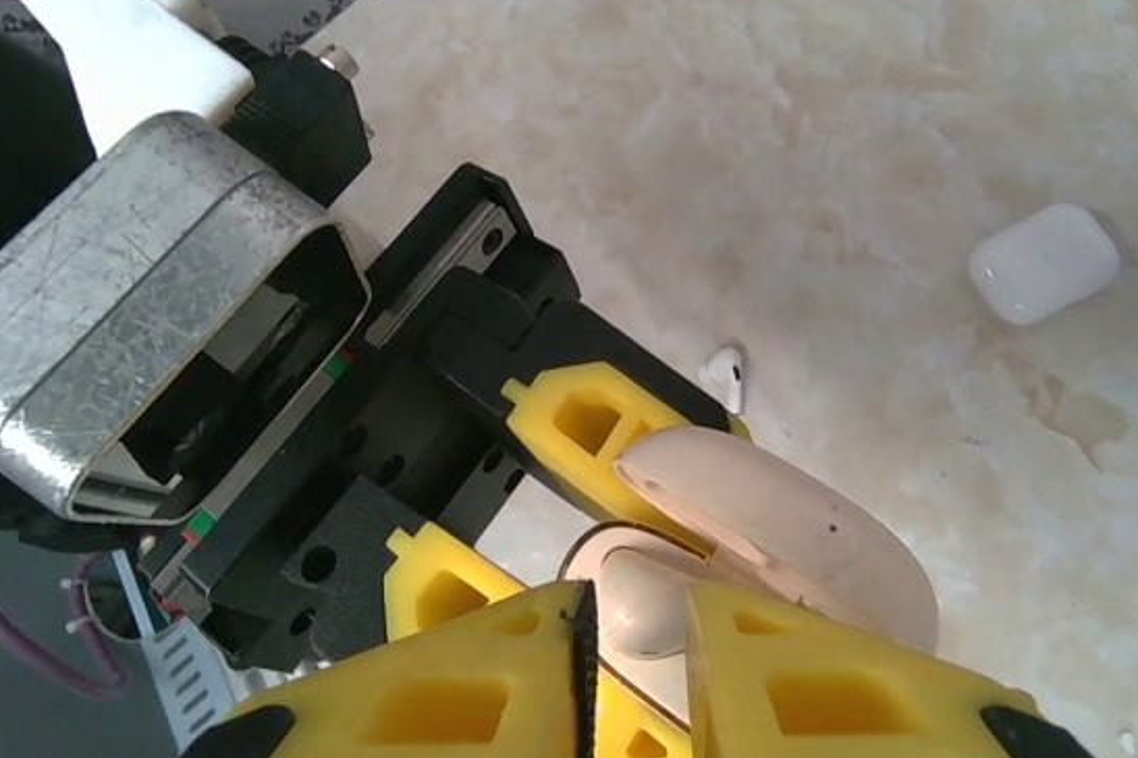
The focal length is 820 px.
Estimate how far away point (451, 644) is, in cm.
7.4
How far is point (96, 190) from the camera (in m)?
0.087
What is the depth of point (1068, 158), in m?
0.397
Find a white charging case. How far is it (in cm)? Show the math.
Position in the image: (1043, 262)
Endpoints: (982, 296), (1106, 232)
Size in pixels = sqrt((1106 - 982)^2 + (296 - 232)^2) = 140 px
True size ≈ 6.0 cm
Depth = focal length * true size / size in pixels = 820 * 6.0 / 140 = 35.1 cm
